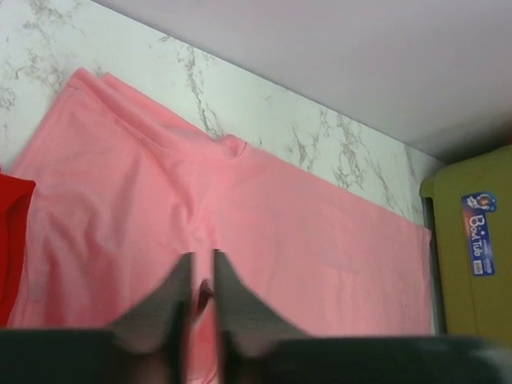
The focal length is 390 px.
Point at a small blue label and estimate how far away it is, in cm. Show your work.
Pixel: (479, 204)
Opposite edges: (477, 192), (488, 275)
Size in pixels = √((488 − 477)² + (275 − 192)²) = 84 px
Actual size ≈ 11.9 cm
Distance = focal length × actual size ÷ size in pixels = 390 × 11.9 ÷ 84 = 55.2 cm
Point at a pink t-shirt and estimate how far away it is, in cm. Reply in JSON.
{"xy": [137, 190], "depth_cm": 37.1}
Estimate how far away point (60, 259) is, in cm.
31.9
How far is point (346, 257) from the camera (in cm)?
51.1
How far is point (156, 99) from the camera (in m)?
0.403
